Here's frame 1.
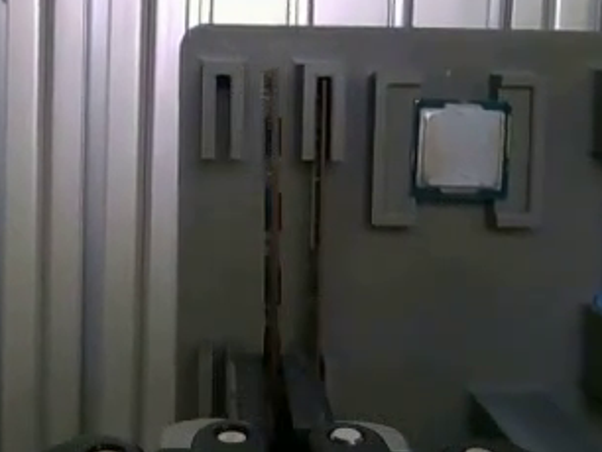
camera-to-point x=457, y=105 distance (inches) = 11.4
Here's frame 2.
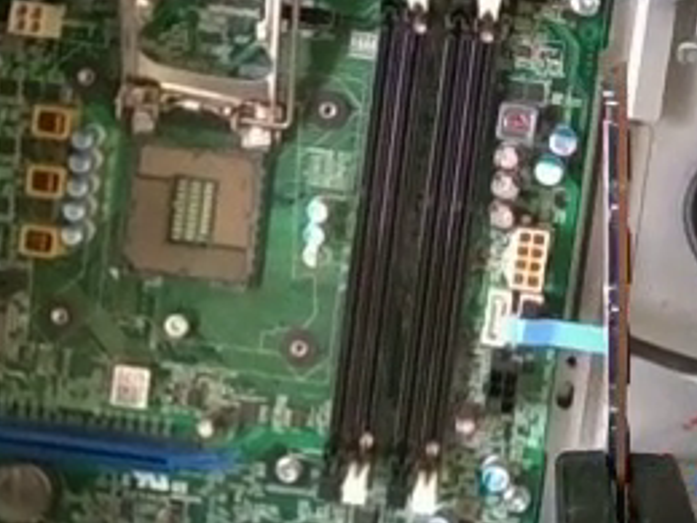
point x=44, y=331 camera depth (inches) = 14.1
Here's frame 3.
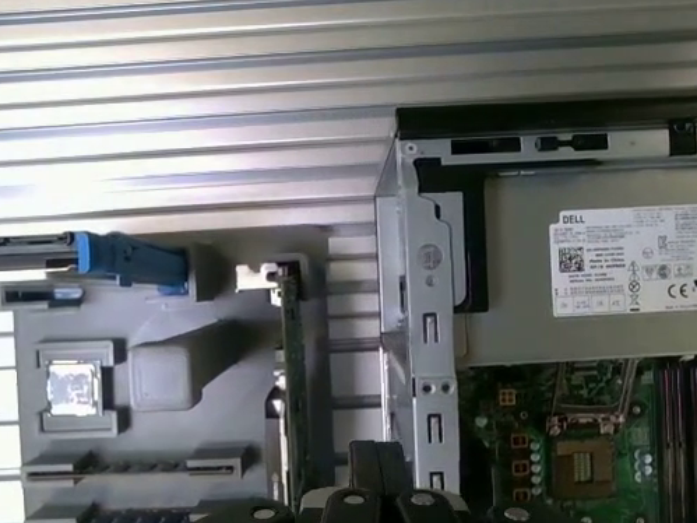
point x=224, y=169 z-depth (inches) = 15.0
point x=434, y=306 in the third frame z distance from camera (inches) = 8.2
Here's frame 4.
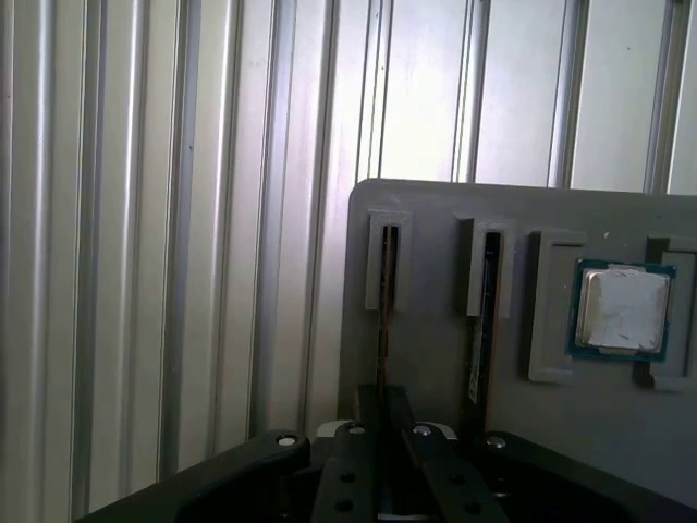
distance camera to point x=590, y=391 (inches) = 6.8
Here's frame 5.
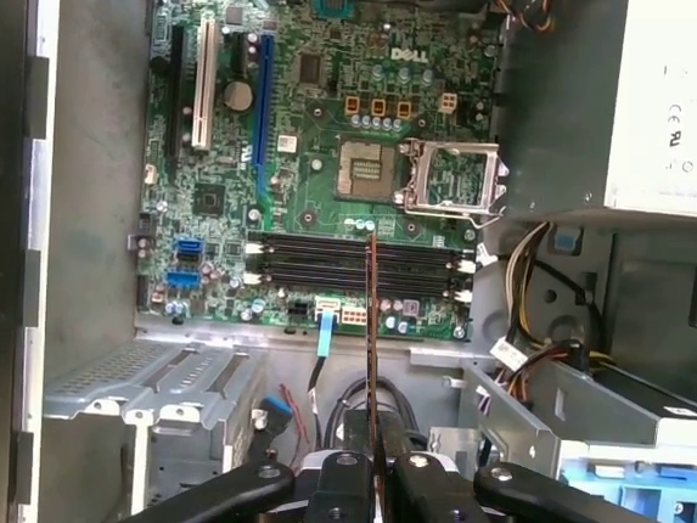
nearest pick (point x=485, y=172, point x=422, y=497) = point x=422, y=497
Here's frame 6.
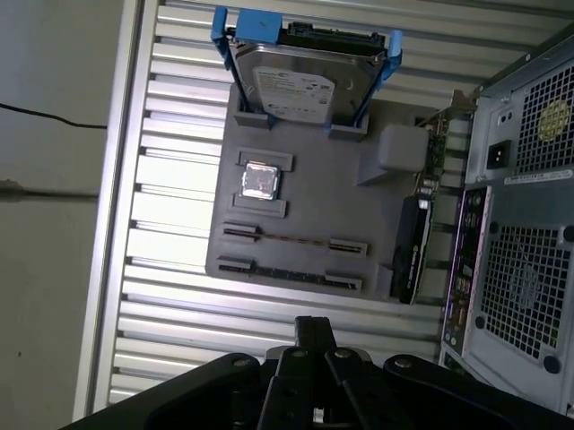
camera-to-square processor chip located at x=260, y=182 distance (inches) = 13.9
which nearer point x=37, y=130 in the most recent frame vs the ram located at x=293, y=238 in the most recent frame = ram located at x=293, y=238 in the most recent frame
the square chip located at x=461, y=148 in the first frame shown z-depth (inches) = 11.6
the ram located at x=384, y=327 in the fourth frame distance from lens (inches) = 6.5
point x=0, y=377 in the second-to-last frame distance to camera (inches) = 7.4
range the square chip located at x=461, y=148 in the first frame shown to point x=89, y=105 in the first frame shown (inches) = 5.6
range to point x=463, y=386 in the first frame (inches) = 12.7
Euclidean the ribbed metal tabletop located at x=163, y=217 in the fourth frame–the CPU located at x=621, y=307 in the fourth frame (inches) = 7.3
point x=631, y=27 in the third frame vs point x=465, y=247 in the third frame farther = point x=631, y=27 in the third frame
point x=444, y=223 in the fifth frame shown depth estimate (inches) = 13.9
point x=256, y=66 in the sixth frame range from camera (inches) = 9.6
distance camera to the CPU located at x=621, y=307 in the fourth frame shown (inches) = 6.2
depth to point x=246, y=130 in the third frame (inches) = 15.0
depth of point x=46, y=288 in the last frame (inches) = 45.9
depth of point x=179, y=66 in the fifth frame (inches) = 13.0
